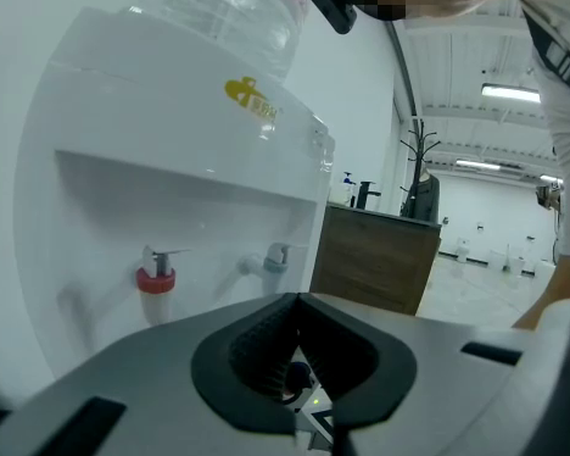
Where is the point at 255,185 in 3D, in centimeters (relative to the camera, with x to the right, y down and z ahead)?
(-2.6, -3.7, 15.7)

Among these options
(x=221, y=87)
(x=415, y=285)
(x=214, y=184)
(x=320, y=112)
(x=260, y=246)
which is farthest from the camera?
(x=320, y=112)

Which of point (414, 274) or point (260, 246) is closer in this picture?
point (260, 246)

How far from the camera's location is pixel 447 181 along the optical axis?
3.584 m

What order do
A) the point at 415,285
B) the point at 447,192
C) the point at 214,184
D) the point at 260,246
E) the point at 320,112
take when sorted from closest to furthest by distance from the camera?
the point at 214,184 → the point at 260,246 → the point at 415,285 → the point at 320,112 → the point at 447,192

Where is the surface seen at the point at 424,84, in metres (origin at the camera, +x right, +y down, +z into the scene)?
(1.985, -2.010, 1.737)

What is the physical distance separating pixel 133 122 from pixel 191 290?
14.1 centimetres

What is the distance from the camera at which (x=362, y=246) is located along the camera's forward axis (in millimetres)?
675

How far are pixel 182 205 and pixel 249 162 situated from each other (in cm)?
6.3

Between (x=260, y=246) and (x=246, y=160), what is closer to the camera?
(x=246, y=160)

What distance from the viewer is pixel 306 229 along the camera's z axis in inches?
9.66

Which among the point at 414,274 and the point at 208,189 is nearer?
the point at 208,189

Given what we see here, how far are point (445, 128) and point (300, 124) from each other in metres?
4.330

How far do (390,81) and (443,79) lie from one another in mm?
1590

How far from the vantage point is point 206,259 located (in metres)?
0.159

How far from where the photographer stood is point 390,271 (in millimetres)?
605

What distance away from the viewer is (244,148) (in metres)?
0.137

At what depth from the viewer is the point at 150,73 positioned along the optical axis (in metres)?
0.075

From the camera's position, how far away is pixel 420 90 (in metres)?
1.884

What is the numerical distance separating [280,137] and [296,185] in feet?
0.181

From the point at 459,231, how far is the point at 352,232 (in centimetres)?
491.4

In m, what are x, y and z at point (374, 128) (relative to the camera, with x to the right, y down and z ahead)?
(0.613, -0.675, 1.065)

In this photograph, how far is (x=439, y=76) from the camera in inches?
60.36
